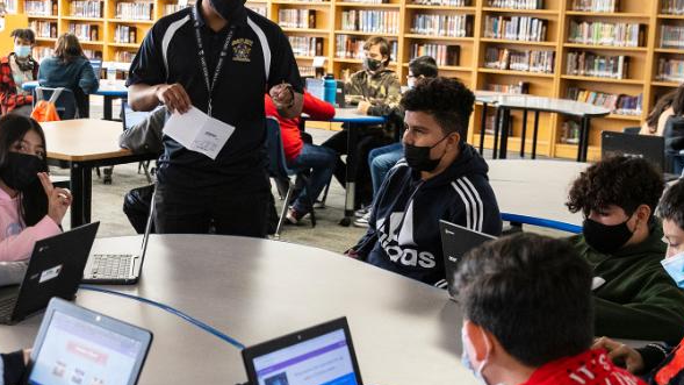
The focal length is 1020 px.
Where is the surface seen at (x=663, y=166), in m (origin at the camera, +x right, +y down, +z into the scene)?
(1.76, -0.14, 5.68)

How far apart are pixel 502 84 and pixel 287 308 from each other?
341 inches

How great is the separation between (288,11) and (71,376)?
10.7m

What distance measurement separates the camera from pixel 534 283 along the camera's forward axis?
1.39 meters

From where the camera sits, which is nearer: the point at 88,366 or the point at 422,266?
the point at 88,366

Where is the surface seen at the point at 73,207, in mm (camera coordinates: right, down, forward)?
(-1402, 79, 5318)

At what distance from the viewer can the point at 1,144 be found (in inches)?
112

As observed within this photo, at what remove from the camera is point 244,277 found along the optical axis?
2.80m

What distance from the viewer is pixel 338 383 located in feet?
5.59

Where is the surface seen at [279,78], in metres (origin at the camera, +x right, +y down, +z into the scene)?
(-0.22, -0.40, 3.61)

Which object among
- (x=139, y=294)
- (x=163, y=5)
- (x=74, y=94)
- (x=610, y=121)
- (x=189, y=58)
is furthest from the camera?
(x=163, y=5)

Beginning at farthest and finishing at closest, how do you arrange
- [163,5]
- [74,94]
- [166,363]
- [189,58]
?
1. [163,5]
2. [74,94]
3. [189,58]
4. [166,363]

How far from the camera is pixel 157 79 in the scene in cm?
352

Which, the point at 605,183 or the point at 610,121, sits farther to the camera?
the point at 610,121

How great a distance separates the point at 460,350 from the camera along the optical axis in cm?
225

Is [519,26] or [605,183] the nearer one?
[605,183]

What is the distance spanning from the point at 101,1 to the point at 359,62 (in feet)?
13.0

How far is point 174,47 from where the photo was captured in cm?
346

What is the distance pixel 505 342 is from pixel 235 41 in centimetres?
226

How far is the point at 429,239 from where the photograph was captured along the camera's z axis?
299 cm

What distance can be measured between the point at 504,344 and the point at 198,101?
225 cm

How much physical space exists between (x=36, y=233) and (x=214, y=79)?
89cm

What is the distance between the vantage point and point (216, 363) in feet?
6.82
